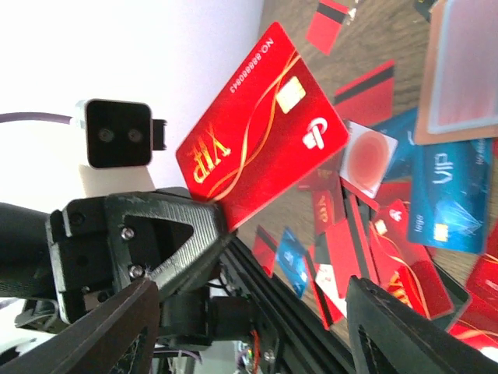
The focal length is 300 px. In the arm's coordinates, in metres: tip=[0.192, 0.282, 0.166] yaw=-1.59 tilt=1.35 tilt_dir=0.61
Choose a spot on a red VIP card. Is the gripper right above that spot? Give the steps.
Red VIP card: at (270, 128)
Where the gripper would land: right of the image
Gap right in the image ≈ 0.011 m (measured parallel to the ground, though from here the point appears left of the landing spot)
Gap up in the image ≈ 0.057 m
Image right, in the arm's axes = (cos(yaw), sin(yaw)) = (cos(-1.59), sin(-1.59)) = (-0.019, -1.000)
Image up, in the arm's axes = (-sin(yaw), cos(yaw)) = (1.000, -0.019)
Move = gap right × image right + gap up × image up = 0.011 × (-0.019, -1.000) + 0.057 × (1.000, -0.019) = (0.057, -0.012) m
Goal = tip + move = (0.192, 0.282) + (0.057, -0.012) = (0.249, 0.270) m
Distance to move = √(0.057² + (-0.012)²) = 0.058 m
Lined up (within 0.02 m)? 0.058 ≥ 0.02, so no
